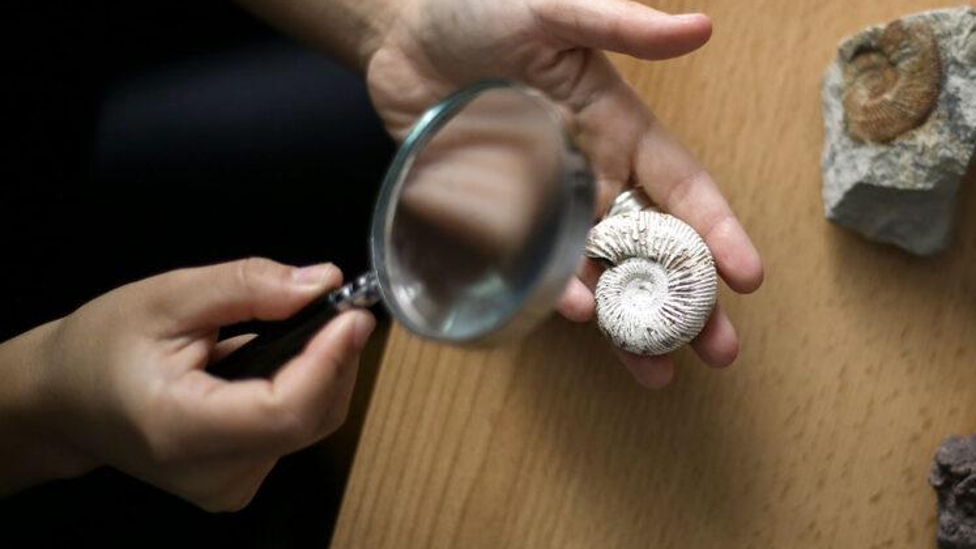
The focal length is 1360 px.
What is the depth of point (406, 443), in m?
0.550
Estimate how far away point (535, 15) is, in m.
0.521
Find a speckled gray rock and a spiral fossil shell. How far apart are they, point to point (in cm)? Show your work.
Speckled gray rock: at (912, 119), depth ≈ 54.3 cm
Spiral fossil shell: at (652, 281), depth ≈ 52.4 cm
Difference in the image plane ≈ 12.2 cm
Depth difference = 54.3 − 52.4 = 1.9 cm
Straight-line distance = √(difference in the image plane² + depth difference²) = √(12.2² + 1.9²) = 12.3 cm
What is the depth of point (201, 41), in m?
0.646
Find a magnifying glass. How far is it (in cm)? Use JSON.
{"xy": [460, 228], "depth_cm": 43.9}
